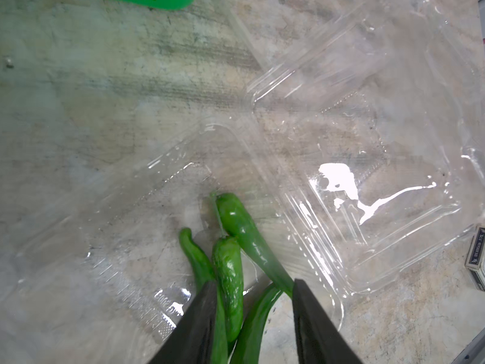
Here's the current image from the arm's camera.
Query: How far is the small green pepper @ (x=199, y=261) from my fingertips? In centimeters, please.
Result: 6.0 cm.
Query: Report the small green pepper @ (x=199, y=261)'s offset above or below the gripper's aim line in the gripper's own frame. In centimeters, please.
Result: Down 2.4 cm.
